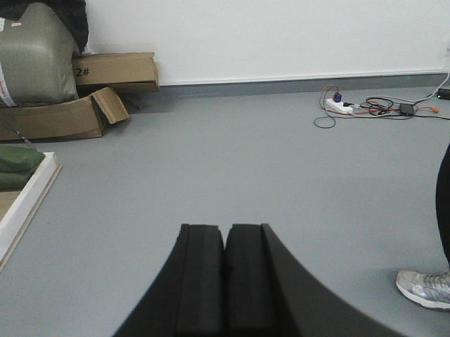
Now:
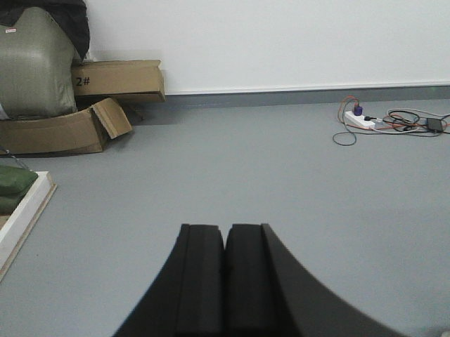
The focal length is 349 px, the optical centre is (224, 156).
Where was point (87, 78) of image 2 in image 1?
[86, 69]
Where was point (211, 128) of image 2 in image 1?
[203, 115]
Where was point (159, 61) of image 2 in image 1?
[153, 53]
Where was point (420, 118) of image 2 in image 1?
[394, 103]
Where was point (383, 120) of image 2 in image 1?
[360, 105]
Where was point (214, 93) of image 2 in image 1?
[205, 83]
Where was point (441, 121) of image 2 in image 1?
[413, 106]
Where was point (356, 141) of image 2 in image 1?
[335, 124]
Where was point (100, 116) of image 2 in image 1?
[99, 103]
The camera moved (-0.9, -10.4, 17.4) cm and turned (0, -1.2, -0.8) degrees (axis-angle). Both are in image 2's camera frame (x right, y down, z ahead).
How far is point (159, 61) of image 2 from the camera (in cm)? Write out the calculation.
Match in image 1: (153, 53)
Lens distortion: small
With the camera's turn undone = (153, 53) rotated by (0, 1.2, 0.8) degrees = (162, 52)
Disparity in y = 52 - 61 = -9 px, too small to triangulate
Depth ≈ 217.8 cm
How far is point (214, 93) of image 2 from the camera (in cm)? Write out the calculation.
Match in image 1: (205, 83)
Lens distortion: small
With the camera's turn undone = (205, 83) rotated by (0, 1.2, 0.8) degrees = (213, 83)
Disparity in y = 83 - 93 = -10 px
Pixels from centre = 83 - 156 = -73 px
Depth = (focal length · move down - pixels from centre · move ahead) / disparity = (349 · (-10.4) - (-73) · 17.4) / (-10) = (-3629.6 - (-1270.2)) / (-10) = -2359.4 / (-10) = 235.9 cm
